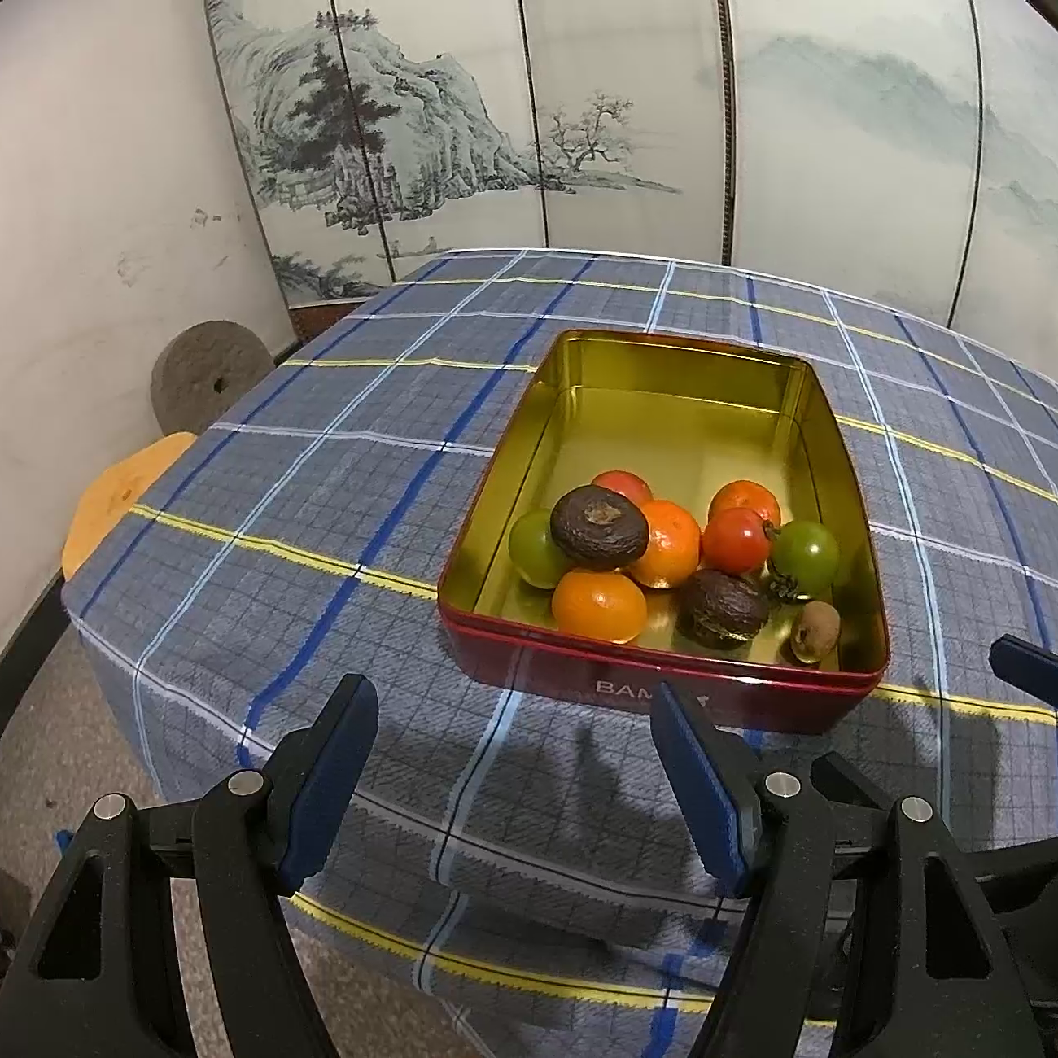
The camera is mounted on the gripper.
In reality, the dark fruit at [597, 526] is 4 cm wide.
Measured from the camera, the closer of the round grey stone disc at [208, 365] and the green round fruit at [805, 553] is the green round fruit.
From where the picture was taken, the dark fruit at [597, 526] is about 19 cm away.
